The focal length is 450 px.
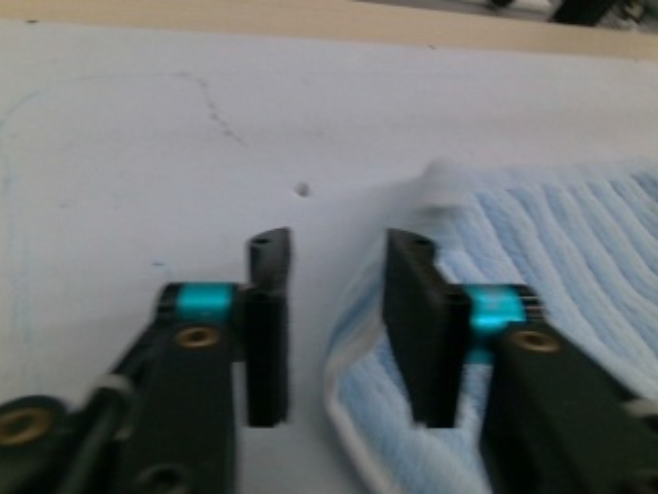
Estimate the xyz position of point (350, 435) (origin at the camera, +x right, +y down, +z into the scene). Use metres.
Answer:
(0.005, 0.049, 0.117)

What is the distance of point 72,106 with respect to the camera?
14.6 cm

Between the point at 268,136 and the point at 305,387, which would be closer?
the point at 305,387

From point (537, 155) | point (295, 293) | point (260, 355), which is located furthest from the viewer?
point (537, 155)

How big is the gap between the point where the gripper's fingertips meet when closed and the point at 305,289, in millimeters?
27

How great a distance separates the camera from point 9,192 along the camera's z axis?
0.398ft

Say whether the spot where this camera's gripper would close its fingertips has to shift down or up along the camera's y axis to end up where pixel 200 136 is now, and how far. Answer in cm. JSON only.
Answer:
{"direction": "up", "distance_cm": 4.7}

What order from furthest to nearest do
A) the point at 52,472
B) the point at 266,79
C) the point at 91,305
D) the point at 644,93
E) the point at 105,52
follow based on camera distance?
the point at 644,93
the point at 266,79
the point at 105,52
the point at 91,305
the point at 52,472

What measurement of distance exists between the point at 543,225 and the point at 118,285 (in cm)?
17.3

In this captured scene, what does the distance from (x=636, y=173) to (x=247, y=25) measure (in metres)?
0.22

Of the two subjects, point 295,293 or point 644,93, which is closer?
point 295,293

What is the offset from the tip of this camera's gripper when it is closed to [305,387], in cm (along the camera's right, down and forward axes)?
(-0.7, 3.1, 0.8)

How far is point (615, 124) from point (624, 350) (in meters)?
0.17

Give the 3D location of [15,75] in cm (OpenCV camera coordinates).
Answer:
(-10.8, -5.9, 14.5)

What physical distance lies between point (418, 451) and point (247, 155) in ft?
0.37

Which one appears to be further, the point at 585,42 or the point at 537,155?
the point at 585,42

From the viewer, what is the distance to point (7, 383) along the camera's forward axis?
96mm

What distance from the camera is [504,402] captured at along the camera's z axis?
0.216 ft

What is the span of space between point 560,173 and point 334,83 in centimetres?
12.1

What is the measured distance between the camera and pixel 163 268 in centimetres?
12.6

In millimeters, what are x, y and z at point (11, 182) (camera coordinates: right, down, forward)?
(-93, -19, 123)

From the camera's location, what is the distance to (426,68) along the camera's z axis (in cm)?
24.3

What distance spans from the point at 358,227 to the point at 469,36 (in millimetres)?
193

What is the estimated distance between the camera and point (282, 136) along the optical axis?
0.572ft

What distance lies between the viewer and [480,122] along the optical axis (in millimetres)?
231

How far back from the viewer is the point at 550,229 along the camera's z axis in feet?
0.66

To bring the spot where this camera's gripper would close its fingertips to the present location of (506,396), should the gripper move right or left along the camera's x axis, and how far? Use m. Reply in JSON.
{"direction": "right", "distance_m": 0.025}
